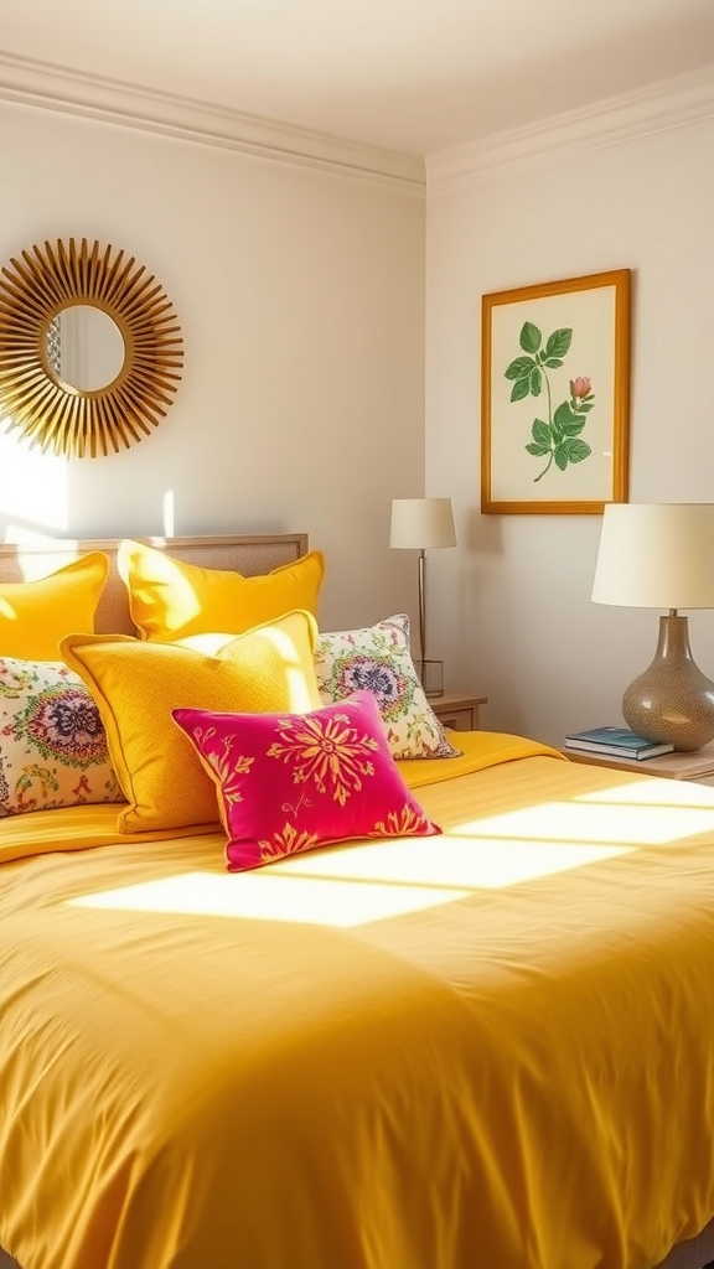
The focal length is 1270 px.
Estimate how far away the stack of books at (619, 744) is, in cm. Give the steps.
Edge pixels: (566, 737), (673, 750)
Real size ≈ 29.8 cm
Size in the image = √((673 - 566)² + (750 - 737)²) = 108 px
Distance from the camera = focal length × real size / size in the image = 1270 × 29.8 / 108 = 350.4 cm
